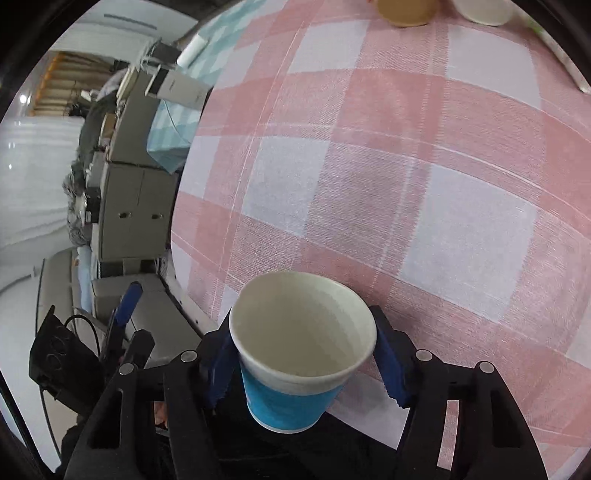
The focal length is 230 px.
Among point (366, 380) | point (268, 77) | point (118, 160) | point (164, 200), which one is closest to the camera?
point (366, 380)

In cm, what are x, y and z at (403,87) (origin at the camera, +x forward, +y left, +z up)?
(12.7, -7.7, 11.4)

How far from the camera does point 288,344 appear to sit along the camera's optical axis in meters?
0.095

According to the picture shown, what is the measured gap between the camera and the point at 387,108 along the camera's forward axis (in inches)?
5.33

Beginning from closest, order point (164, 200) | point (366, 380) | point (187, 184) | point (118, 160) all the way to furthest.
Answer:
point (366, 380), point (187, 184), point (118, 160), point (164, 200)

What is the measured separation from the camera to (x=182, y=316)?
44.38 inches

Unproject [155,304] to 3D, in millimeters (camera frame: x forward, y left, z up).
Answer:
(1101, 810, -352)

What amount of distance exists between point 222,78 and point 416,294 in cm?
35.0

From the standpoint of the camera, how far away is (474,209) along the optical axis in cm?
10.5

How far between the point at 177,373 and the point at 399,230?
13.8 centimetres

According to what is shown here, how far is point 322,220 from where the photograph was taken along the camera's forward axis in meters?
0.166

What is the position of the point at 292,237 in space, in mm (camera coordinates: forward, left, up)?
(181, 2, 2)

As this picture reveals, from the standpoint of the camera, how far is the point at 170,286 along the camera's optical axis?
1247 mm

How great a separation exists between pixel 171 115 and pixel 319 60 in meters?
0.628

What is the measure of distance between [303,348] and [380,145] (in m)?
0.134

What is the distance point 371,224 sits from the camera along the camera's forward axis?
144 mm

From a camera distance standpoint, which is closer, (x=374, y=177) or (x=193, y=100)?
(x=374, y=177)

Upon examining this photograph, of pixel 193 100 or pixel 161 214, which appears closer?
pixel 193 100

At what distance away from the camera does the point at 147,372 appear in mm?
64

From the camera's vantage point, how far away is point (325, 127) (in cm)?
16.5

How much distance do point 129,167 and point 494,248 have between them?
1110 millimetres

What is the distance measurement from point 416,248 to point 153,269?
1.622 meters

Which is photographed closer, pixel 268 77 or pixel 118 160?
pixel 268 77
